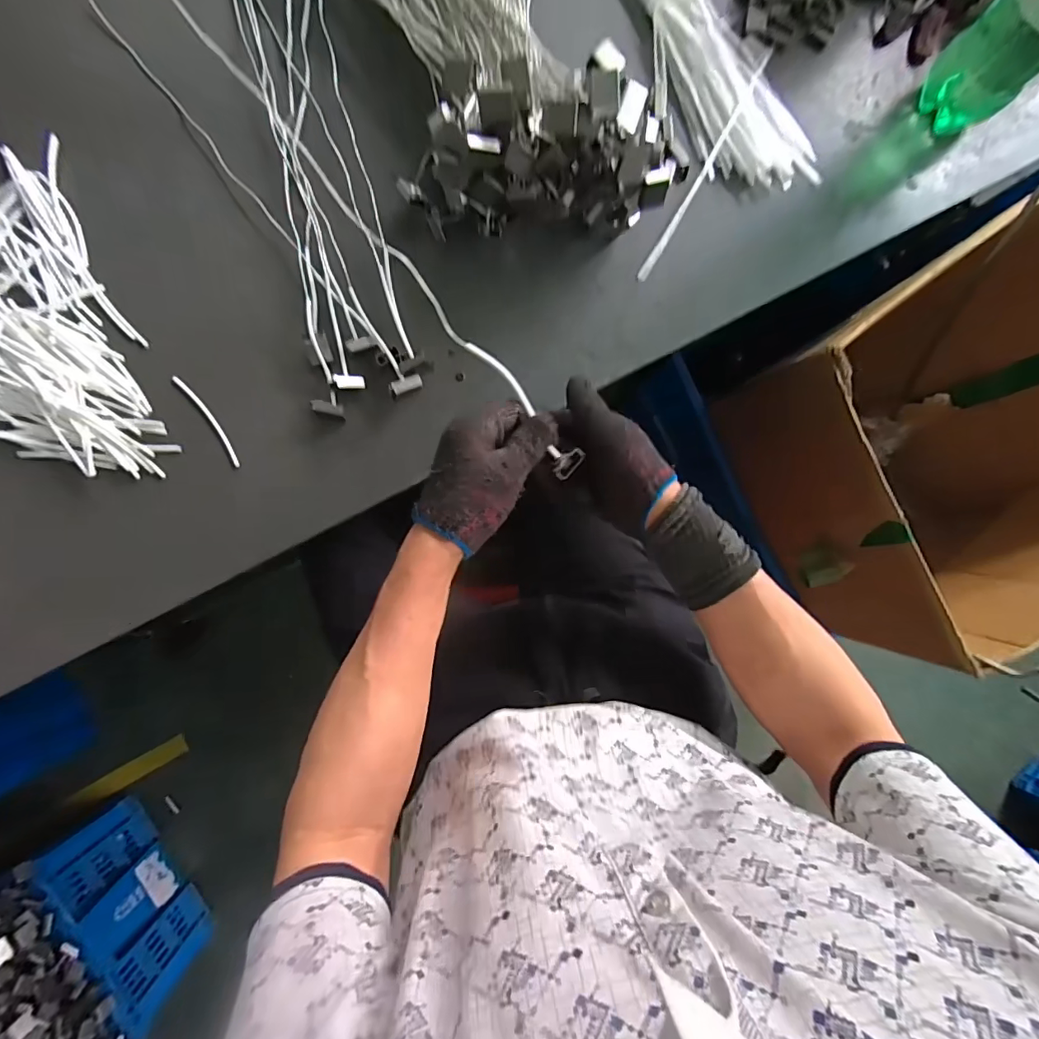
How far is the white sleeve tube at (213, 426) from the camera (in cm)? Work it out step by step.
Edges: (176, 375), (240, 465)
True span: about 12.2 cm
Apparent span = sqrt((240 - 176)^2 + (465 - 375)^2) = 110 px
Focal length: about 500 px
Depth = focal length * true span / apparent span = 500 * 12.2 / 110 = 55.5 cm
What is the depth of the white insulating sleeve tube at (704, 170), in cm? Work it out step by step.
Edges: (772, 49), (641, 282)
True span: about 33.8 cm
Apparent span = sqrt((772 - 641)^2 + (282 - 49)^2) = 267 px
Depth = focal length * true span / apparent span = 500 * 33.8 / 267 = 63.3 cm
